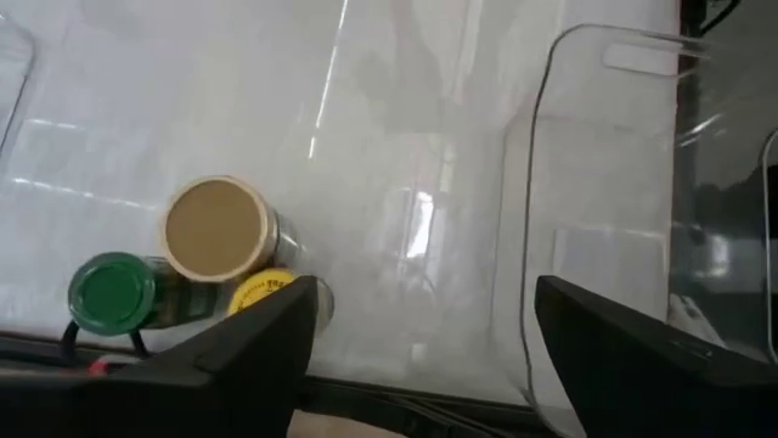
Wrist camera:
Increasing the gripper's distance from the green-lidded jar near (130,296) requires a lateral move to the right.
In image terms, to be aligned with the gripper, the tan-lidded jar near (227,235) must travel to the right.
